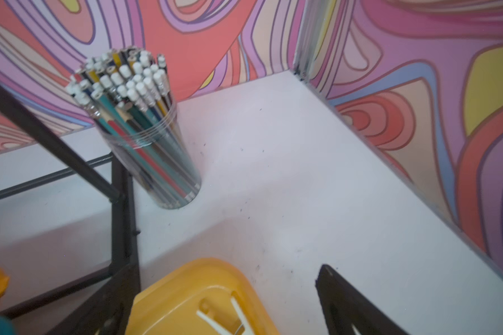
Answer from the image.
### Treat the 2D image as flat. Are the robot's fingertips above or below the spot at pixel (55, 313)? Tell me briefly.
The robot's fingertips appear above the spot at pixel (55, 313) in the 2D image.

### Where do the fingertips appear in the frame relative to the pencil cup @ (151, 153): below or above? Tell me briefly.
The fingertips appear below the pencil cup @ (151, 153) in the frame.

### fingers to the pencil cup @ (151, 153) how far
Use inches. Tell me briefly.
From the end effector fingertips to the pencil cup @ (151, 153) it is 5.8 in.

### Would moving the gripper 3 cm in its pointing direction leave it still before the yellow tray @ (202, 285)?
Yes.

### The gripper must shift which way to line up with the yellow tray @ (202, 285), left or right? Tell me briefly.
Horizontally, the yellow tray @ (202, 285) is offset from the gripper to the left.

